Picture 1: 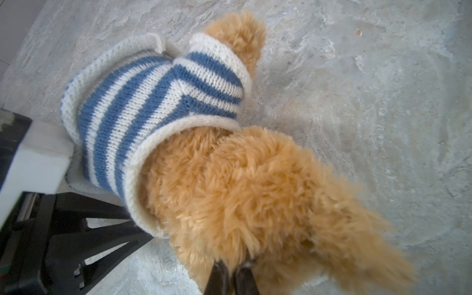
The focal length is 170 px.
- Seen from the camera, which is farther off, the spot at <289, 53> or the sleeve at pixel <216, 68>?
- Comparing the spot at <289, 53> with the sleeve at pixel <216, 68>, the object at greater depth is the spot at <289, 53>.
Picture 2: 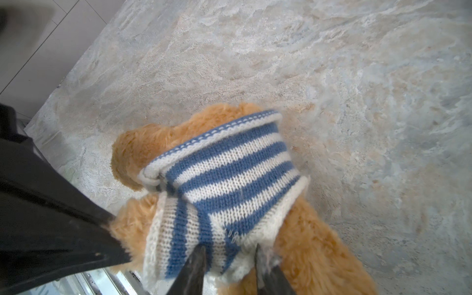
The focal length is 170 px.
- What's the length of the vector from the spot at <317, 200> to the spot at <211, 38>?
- Between the spot at <317, 200> and the spot at <211, 38>, the distance is 32.9 cm.
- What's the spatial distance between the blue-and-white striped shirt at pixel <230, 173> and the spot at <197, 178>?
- Going straight from the blue-and-white striped shirt at pixel <230, 173> to the spot at <197, 178> covers 2.0 cm.
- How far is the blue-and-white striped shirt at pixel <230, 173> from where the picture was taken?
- The range from the camera to the blue-and-white striped shirt at pixel <230, 173> is 10.0 cm.
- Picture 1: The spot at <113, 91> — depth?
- From the lens, the spot at <113, 91> is about 9.5 cm away.
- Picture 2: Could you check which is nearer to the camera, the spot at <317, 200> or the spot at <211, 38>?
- Of the spot at <317, 200> and the spot at <211, 38>, the lower depth value goes to the spot at <317, 200>.
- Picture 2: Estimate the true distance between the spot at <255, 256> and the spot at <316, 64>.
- The spot at <255, 256> and the spot at <316, 64> are 27.2 cm apart.
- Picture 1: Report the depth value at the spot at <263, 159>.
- The camera depth at the spot at <263, 159> is 8.1 cm.
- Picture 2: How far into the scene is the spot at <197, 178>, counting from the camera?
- Along the camera's viewing axis, the spot at <197, 178> is 10.2 cm out.
